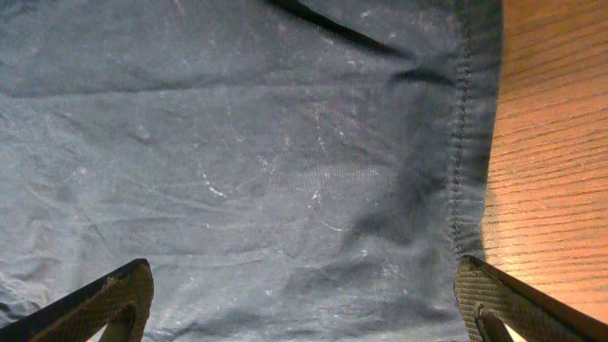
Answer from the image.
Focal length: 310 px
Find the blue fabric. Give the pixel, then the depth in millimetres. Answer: 246,162, 173 millimetres
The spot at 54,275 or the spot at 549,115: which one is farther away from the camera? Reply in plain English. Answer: The spot at 54,275 is more distant.
